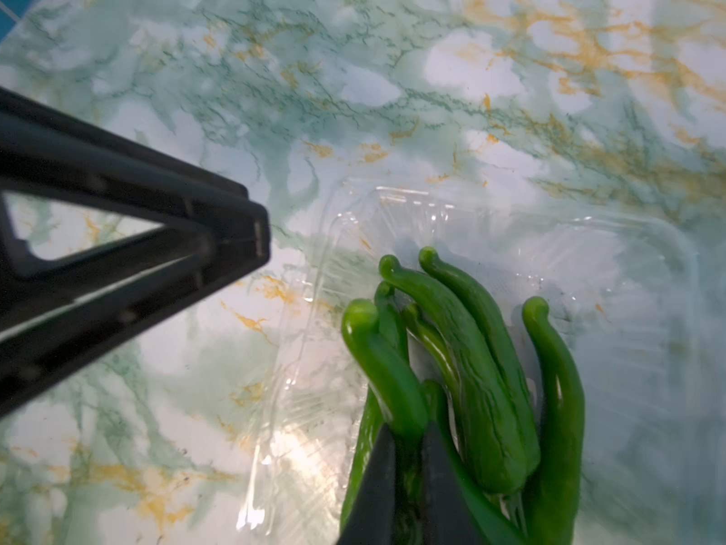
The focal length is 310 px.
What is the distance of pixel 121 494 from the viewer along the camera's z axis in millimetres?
183

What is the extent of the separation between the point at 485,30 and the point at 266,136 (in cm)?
14.8

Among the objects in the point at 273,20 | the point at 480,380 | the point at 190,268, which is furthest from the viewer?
the point at 273,20

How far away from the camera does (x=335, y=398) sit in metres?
0.16

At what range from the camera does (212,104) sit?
0.21 metres

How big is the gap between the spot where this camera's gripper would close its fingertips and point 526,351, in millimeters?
85

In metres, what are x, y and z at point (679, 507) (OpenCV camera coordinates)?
(0.137, 0.095, 0.118)

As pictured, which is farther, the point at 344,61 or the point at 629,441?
the point at 344,61

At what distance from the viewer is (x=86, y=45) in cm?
25.0

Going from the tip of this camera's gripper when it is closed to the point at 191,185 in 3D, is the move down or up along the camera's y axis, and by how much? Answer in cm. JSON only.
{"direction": "up", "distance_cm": 6.7}

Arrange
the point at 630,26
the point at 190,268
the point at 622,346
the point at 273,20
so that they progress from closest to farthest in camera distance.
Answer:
the point at 190,268
the point at 622,346
the point at 630,26
the point at 273,20

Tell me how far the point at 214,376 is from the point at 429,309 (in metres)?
0.13

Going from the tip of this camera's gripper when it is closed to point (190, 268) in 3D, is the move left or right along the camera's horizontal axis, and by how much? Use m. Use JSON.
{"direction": "left", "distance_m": 0.051}

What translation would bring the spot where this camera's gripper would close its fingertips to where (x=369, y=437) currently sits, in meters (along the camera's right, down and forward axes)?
(-0.008, 0.009, 0.021)

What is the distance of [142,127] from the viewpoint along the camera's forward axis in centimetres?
22.5

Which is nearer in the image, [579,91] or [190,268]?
[190,268]

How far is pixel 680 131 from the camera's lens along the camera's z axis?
14.0 centimetres

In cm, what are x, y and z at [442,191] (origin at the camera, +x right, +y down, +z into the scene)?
(4.6, -4.2, 16.6)

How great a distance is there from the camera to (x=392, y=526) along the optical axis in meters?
0.06

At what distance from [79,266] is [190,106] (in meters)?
0.16

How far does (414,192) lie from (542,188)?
69 millimetres

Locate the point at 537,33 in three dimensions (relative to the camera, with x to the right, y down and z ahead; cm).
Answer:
(10.3, -13.3, 16.7)

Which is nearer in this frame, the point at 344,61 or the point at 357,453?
the point at 357,453

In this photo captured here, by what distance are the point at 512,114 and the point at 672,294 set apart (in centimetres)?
11.8

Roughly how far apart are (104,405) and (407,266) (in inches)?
7.49

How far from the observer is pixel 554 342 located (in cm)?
12.7

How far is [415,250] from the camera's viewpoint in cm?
16.5
